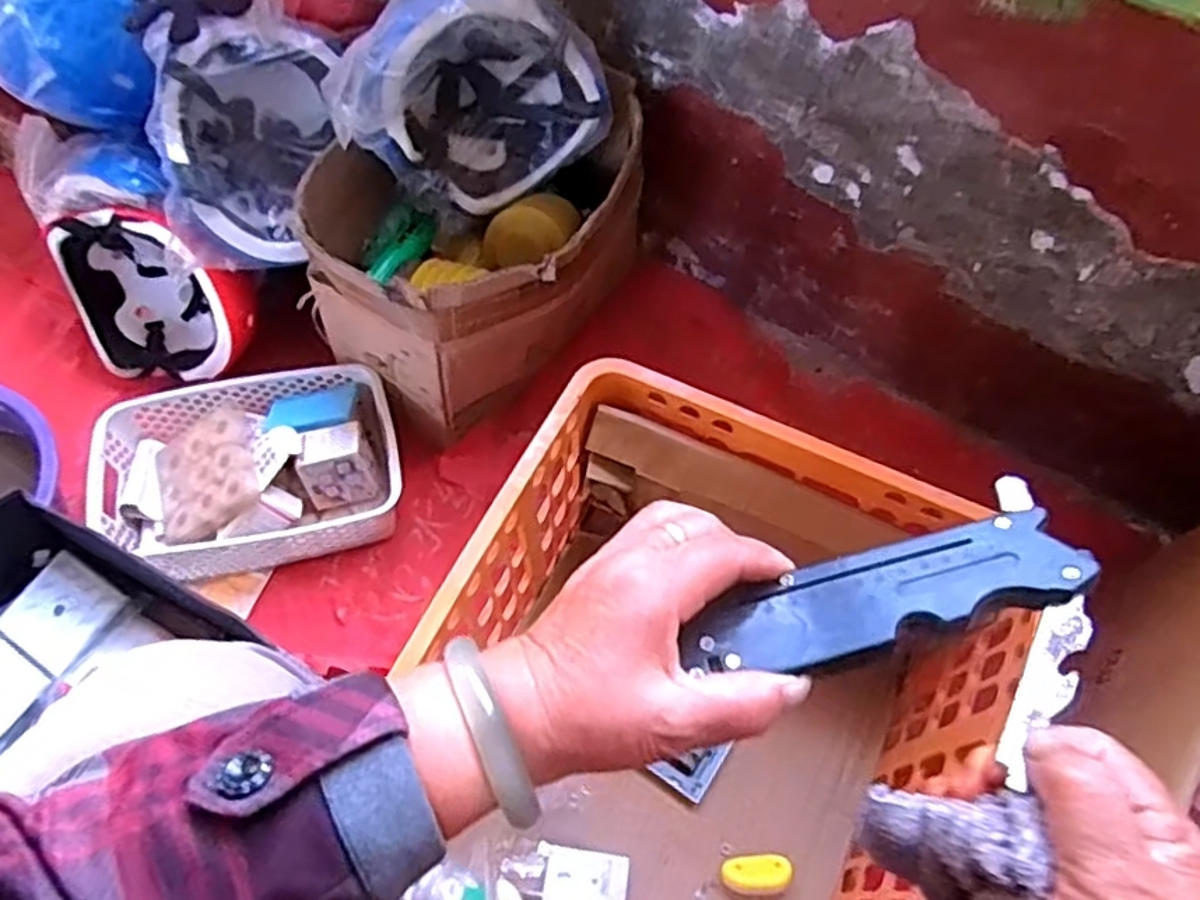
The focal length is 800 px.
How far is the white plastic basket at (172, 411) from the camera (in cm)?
86.5
